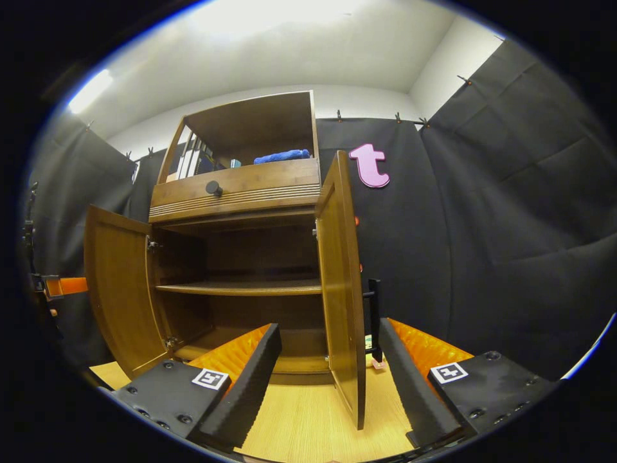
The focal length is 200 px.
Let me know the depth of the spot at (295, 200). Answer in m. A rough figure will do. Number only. 0.48
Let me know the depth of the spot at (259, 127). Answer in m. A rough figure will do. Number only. 0.71
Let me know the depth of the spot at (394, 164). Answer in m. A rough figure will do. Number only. 0.93
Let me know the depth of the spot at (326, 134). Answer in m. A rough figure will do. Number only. 0.99
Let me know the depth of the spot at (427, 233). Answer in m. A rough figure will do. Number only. 0.84
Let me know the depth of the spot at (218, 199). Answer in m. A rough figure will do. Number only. 0.49
